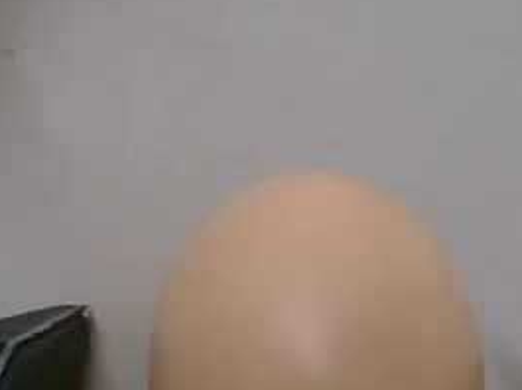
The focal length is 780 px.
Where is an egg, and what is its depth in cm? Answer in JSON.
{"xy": [316, 365], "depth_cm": 7.9}
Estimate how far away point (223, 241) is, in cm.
9.1
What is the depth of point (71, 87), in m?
0.12
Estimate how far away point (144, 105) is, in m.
0.12
